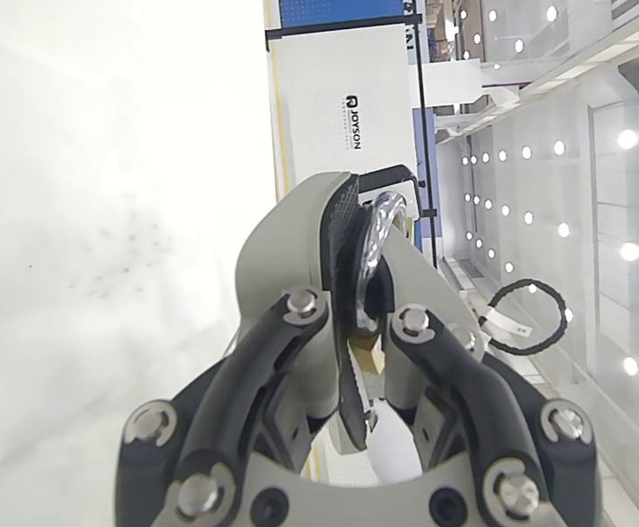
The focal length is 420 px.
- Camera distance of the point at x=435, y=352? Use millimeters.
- approx. 85 millimeters
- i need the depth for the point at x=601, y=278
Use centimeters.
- approx. 467.4 centimeters
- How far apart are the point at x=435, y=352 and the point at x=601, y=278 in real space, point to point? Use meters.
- approx. 5.672 meters
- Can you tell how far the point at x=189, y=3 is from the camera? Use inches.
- approx. 16.1 inches
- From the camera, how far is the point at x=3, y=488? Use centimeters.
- approx. 22.3 centimeters
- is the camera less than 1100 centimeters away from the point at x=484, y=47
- yes
